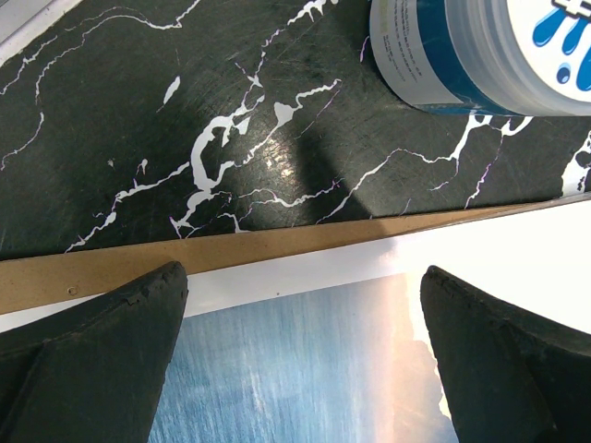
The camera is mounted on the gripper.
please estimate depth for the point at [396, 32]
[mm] about 121 mm
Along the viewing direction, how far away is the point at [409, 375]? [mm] about 185 mm
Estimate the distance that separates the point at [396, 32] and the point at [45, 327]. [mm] about 122 mm
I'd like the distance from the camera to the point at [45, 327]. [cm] about 8.7 cm
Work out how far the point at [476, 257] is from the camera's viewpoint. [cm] about 17.5 cm
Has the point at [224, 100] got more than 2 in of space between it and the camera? yes
